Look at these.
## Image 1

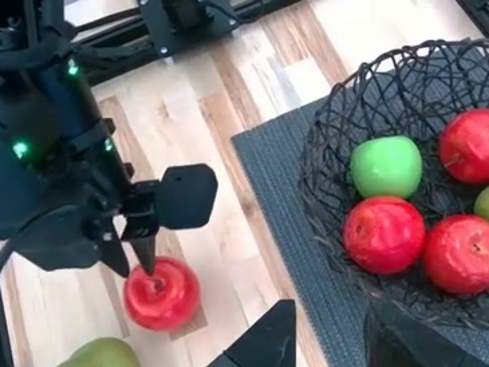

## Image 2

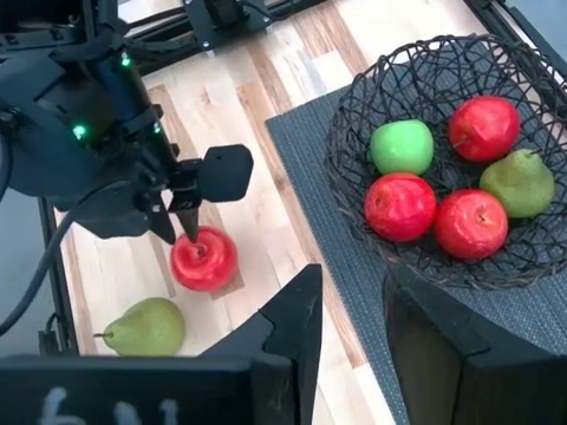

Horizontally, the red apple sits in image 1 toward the right.
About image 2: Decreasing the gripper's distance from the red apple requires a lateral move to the right.
